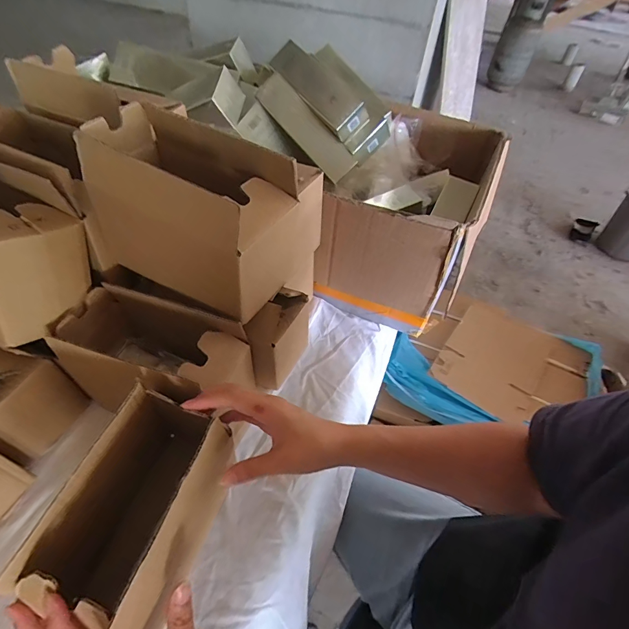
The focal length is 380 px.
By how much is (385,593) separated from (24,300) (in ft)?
1.79

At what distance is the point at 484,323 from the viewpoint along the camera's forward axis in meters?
0.92

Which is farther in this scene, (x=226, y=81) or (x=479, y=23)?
(x=479, y=23)

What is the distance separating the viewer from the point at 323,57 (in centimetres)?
67.1

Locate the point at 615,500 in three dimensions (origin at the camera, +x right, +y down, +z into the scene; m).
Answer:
(0.189, 0.117, 0.236)

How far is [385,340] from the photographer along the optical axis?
2.049ft

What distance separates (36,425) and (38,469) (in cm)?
5.5

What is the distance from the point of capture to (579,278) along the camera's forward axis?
175.0 centimetres

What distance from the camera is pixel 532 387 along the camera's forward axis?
0.83 m

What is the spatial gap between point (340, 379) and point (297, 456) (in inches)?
8.96

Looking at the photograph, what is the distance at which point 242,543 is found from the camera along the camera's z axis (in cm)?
41.5

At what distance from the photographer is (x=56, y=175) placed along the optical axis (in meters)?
0.36

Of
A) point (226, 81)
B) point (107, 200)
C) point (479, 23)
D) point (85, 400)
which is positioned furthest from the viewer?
point (479, 23)

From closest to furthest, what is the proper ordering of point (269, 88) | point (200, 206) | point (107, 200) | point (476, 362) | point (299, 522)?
point (200, 206) → point (107, 200) → point (299, 522) → point (269, 88) → point (476, 362)

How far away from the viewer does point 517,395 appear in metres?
0.82

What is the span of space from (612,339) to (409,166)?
136.4 centimetres

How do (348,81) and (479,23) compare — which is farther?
(479,23)

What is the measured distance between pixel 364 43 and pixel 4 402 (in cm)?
91.5

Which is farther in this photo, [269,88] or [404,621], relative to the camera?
[269,88]

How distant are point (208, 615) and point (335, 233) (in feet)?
1.48

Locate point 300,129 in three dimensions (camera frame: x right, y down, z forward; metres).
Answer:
(-0.023, -0.303, 0.615)

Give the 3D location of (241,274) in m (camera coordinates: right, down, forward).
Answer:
(-0.067, -0.037, 0.340)

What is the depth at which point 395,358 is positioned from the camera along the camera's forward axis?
90.2cm
